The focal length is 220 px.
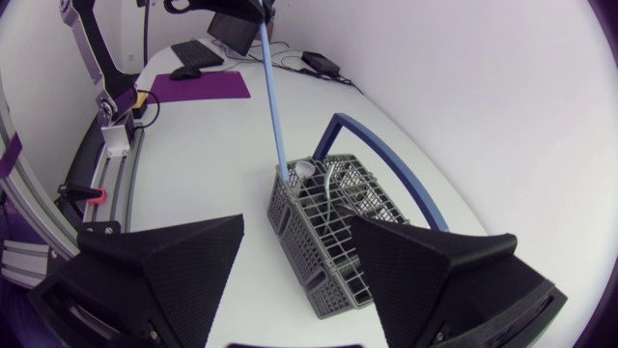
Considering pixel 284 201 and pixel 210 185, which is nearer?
pixel 284 201

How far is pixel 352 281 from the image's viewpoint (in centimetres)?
20.7

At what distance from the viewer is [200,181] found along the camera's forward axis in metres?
0.397

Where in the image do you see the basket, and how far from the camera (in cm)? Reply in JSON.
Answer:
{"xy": [338, 227], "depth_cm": 26.3}

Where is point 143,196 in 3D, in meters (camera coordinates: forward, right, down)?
(0.331, -0.292, 0.063)

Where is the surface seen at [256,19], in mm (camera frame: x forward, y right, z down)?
(132, -32, -103)

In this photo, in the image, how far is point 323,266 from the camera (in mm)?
233

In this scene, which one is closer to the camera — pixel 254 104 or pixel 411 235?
pixel 411 235

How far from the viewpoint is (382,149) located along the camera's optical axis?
0.225 metres

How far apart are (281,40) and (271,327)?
2.070 m

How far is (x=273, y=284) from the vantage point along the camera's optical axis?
29.2 cm

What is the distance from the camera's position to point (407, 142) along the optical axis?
0.747m

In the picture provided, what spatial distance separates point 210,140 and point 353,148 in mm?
391

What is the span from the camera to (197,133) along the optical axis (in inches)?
19.50

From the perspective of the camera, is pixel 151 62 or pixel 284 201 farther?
pixel 151 62

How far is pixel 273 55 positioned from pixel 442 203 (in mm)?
1112

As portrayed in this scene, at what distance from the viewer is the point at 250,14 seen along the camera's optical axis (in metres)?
0.131

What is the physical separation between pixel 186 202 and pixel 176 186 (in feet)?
0.155
